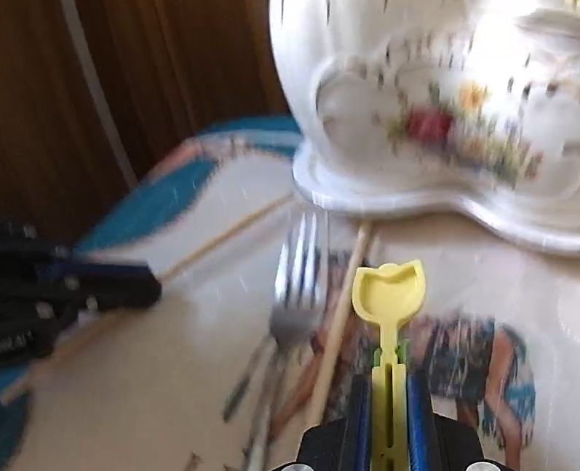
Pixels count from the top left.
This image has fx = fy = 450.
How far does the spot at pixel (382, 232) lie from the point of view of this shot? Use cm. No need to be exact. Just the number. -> 22
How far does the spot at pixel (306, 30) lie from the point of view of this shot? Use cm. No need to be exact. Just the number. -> 16
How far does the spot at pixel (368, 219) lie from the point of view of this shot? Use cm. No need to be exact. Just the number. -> 22
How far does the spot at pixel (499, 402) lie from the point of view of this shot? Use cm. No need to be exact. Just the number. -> 13
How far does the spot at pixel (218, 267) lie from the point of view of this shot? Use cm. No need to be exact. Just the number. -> 23
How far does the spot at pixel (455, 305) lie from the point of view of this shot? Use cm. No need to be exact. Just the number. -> 17
